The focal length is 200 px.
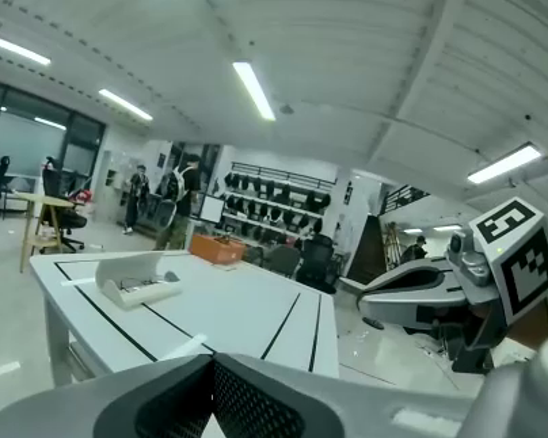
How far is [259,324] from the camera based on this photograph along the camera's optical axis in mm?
374

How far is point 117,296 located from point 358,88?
3012 millimetres

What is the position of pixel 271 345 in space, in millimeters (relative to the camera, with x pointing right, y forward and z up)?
(6, 317, -214)

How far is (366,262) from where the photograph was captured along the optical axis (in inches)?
209.52

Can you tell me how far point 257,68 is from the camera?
237.3cm

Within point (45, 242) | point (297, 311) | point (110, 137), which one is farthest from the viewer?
point (110, 137)

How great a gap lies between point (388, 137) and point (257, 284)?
3107mm

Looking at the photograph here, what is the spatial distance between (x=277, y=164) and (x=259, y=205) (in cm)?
201.6

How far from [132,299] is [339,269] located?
5.843 m

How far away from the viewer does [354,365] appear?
5.831 feet

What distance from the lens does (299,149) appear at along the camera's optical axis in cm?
430.1

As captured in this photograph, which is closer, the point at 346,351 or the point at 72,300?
the point at 72,300

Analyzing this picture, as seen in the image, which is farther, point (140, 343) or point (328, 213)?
point (328, 213)

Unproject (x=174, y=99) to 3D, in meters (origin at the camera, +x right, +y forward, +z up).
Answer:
(-1.724, 3.360, 2.345)

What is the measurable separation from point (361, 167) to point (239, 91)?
8.586 feet

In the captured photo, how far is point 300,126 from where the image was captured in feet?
12.209

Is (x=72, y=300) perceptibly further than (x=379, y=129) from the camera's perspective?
No

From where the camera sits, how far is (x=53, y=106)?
2492 millimetres

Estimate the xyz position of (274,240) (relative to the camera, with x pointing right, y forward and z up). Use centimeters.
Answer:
(1.9, 373.9, -38.8)

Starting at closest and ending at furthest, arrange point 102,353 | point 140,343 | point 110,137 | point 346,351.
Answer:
point 102,353 → point 140,343 → point 346,351 → point 110,137

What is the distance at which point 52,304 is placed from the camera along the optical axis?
0.571 ft

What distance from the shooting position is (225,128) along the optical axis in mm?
4379

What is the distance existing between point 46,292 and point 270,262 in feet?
10.170
